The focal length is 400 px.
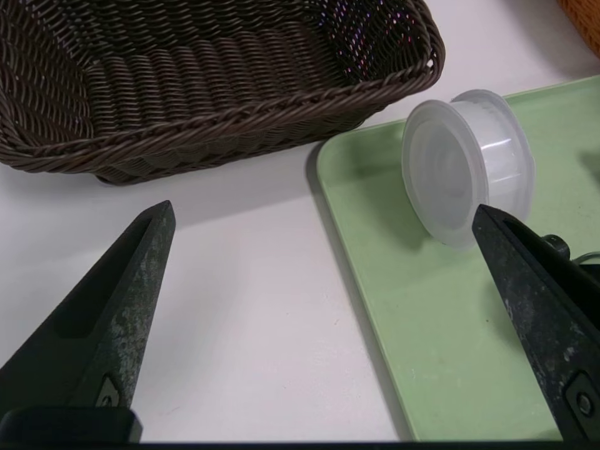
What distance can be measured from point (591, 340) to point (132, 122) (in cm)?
35.3

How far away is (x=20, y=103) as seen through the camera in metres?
0.256

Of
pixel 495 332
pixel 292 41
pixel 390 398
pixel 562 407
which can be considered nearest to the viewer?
pixel 562 407

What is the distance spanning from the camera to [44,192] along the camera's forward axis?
0.330 meters

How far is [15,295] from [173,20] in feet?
0.874

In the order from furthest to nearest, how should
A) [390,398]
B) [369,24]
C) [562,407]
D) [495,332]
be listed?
[369,24], [495,332], [390,398], [562,407]

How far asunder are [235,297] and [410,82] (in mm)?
195

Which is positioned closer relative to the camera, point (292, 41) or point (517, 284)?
point (517, 284)

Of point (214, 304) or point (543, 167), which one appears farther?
point (543, 167)

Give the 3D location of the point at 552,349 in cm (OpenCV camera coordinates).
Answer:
(5.4, 2.7, 8.7)

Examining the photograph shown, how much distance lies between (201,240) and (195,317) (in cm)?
6.0

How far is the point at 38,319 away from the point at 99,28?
0.249 metres

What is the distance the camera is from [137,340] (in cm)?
9.2

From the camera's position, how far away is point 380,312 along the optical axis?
0.303 metres

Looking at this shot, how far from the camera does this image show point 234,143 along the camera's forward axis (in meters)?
0.308

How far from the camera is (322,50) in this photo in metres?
0.388

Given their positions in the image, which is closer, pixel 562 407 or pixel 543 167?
pixel 562 407

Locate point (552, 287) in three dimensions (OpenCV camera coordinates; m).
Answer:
(0.054, 0.014, 0.088)

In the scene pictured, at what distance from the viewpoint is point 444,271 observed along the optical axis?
319 millimetres

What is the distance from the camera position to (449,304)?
308mm

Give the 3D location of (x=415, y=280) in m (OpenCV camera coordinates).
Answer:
(0.089, 0.043, 0.315)

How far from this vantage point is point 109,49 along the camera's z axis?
364 millimetres

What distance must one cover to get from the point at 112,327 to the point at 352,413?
239 mm
